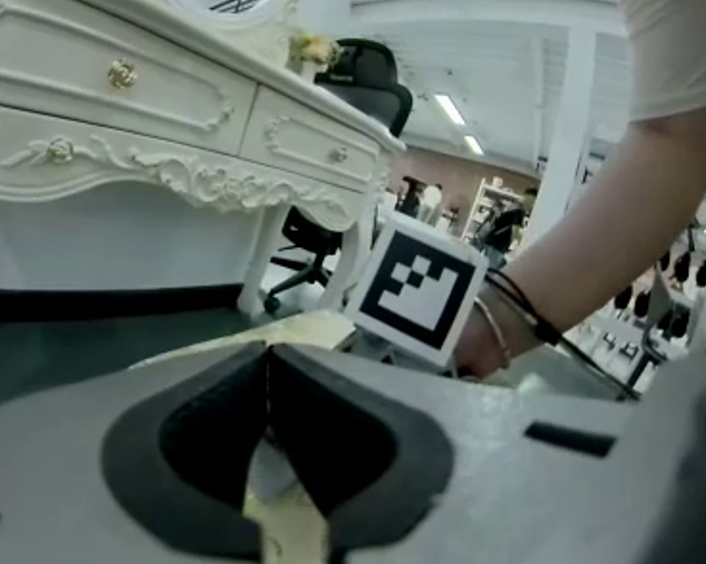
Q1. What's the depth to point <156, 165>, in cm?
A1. 27.5 centimetres

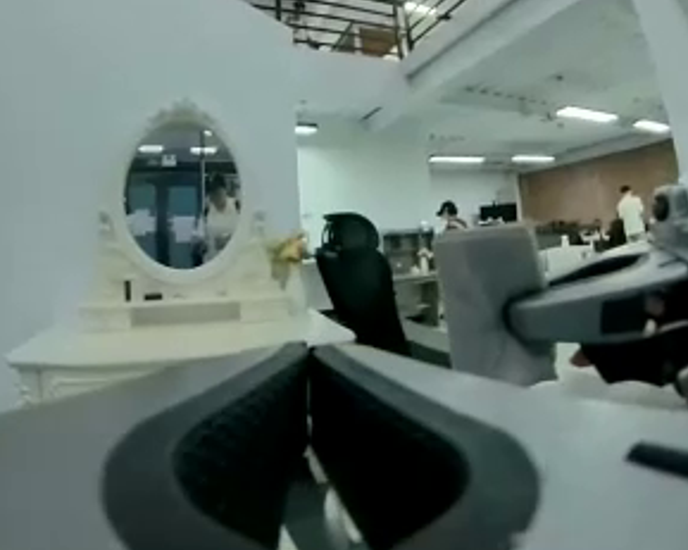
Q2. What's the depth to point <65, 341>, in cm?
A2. 94.8 centimetres

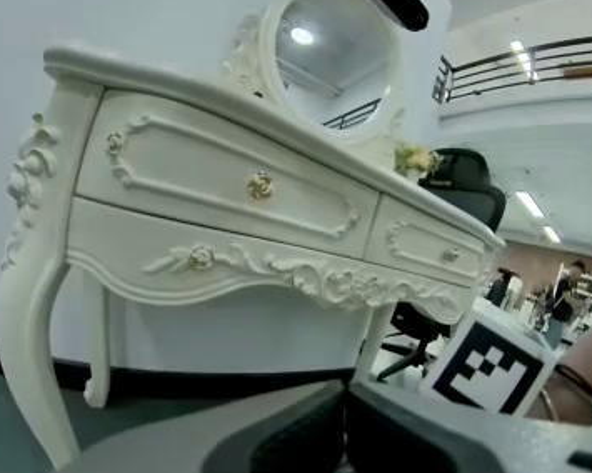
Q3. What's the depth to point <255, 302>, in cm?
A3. 78.7 centimetres

